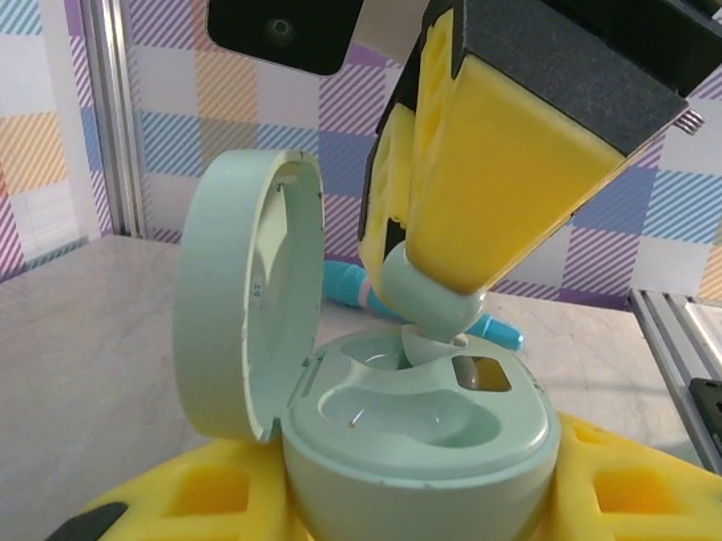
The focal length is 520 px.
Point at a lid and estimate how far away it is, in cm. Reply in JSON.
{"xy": [249, 269], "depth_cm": 5.7}
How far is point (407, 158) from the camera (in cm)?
12.8
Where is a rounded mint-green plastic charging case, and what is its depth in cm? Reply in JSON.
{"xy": [420, 467], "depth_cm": 5.8}
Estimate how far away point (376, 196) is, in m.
0.139
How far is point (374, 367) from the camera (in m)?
0.093
